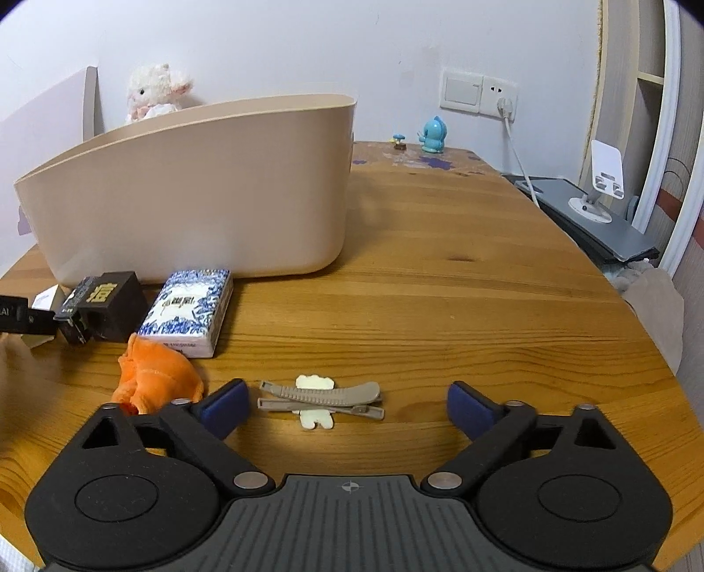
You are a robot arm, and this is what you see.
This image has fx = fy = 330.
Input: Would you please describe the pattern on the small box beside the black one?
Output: It has a blue decorative pattern on a white background.
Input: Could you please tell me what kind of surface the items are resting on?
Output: A wooden tabletop
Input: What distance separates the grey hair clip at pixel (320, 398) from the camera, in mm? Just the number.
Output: 149
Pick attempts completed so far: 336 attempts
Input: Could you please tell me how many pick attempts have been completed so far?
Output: So far, 336 pick attempts have been completed.
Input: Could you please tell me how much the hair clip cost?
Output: I can't tell from the photo
